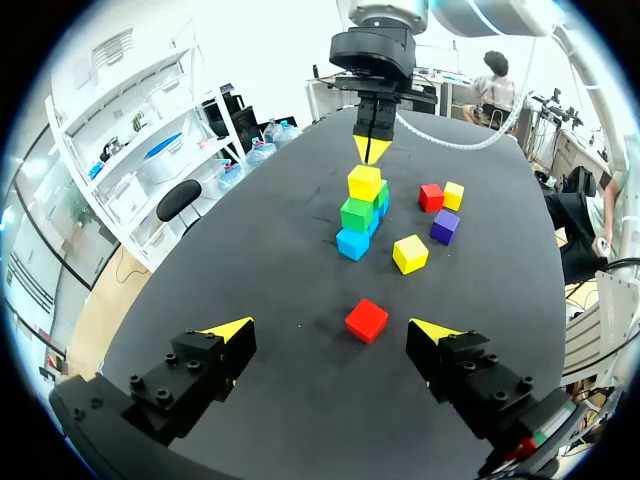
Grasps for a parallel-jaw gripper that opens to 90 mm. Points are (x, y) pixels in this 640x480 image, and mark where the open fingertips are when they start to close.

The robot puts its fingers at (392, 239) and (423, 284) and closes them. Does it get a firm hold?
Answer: Yes

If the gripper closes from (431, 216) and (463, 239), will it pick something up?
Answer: Yes

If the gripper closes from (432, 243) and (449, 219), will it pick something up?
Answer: Yes

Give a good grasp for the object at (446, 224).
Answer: [[427, 223], [460, 241]]

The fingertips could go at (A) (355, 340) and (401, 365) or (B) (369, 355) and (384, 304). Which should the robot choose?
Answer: B

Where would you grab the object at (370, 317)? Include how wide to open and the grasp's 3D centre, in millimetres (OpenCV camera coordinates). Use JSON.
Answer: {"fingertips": [[346, 311], [387, 339]], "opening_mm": 54, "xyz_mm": [38, 83, 204]}

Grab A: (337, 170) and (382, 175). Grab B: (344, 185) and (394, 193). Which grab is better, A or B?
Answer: B

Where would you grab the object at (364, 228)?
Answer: [[335, 198], [391, 186]]

